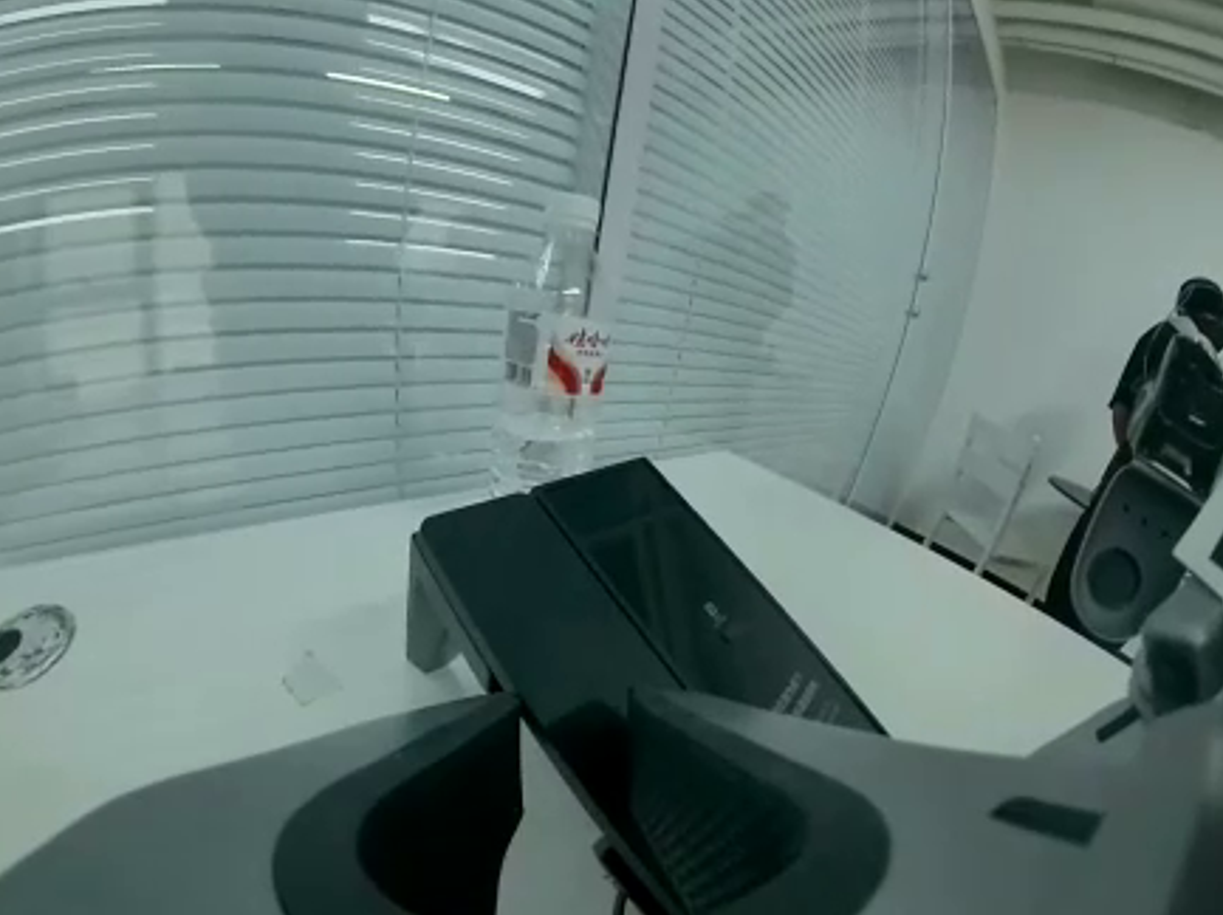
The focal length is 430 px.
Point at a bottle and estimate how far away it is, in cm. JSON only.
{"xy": [555, 354], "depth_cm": 23.0}
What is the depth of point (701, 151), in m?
0.381
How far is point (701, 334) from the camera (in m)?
0.506
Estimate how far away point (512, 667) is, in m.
0.108
